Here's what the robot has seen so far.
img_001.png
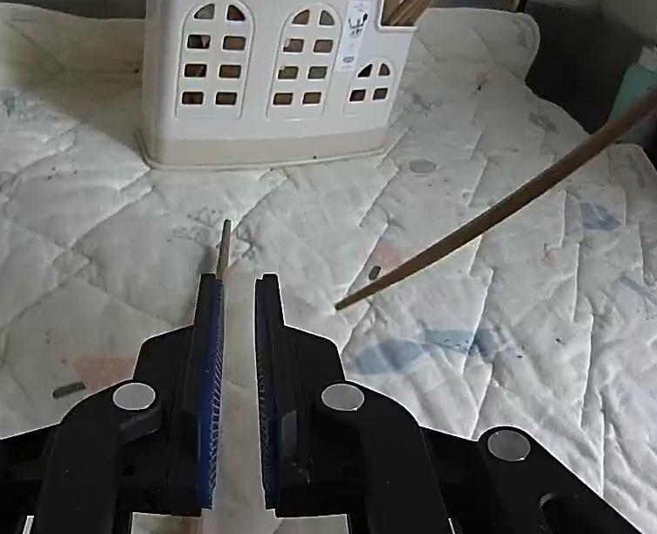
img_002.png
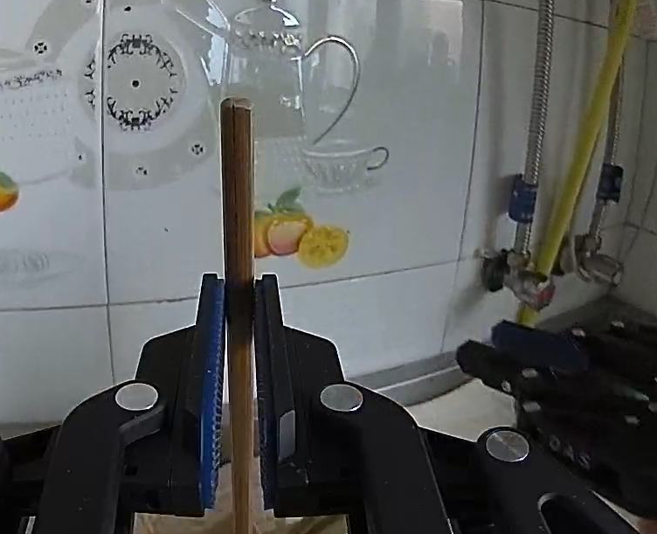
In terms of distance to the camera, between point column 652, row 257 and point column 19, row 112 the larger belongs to point column 652, row 257.
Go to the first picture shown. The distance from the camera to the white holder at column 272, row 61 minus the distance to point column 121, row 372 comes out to 10.1 centimeters.
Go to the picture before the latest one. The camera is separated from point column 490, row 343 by 28.9 centimeters.
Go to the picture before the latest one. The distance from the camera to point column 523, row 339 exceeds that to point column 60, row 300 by 5.4 centimeters.
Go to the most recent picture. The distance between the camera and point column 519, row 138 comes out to 51.5 centimeters.
